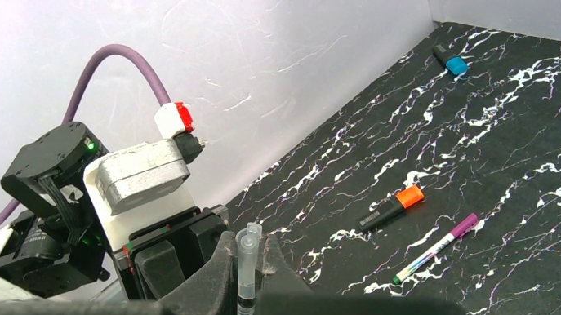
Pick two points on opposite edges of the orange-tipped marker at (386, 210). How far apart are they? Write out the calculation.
Actual size ~ 10.7 cm
Endpoints: (360, 229), (419, 189)
Size in the image = sqrt((419 - 360)**2 + (229 - 189)**2) = 71 px
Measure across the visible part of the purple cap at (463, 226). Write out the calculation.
Actual size ~ 3.9 cm
Endpoints: (454, 235), (476, 217)
Size in the image = sqrt((476 - 454)**2 + (235 - 217)**2) = 28 px
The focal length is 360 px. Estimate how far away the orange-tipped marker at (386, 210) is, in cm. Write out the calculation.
Depth = focal length * actual size / size in the image = 360 * 10.7 / 71 = 54.3 cm
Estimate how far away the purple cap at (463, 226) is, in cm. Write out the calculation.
Depth = focal length * actual size / size in the image = 360 * 3.9 / 28 = 50.1 cm
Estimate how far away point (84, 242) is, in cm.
28.9
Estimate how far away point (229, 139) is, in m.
0.712
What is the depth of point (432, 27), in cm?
78.3
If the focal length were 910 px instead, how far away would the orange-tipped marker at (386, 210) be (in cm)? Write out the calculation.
Depth = focal length * actual size / size in the image = 910 * 10.7 / 71 = 137.1 cm
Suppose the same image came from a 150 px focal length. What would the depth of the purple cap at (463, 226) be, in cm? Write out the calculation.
Depth = focal length * actual size / size in the image = 150 * 3.9 / 28 = 20.9 cm
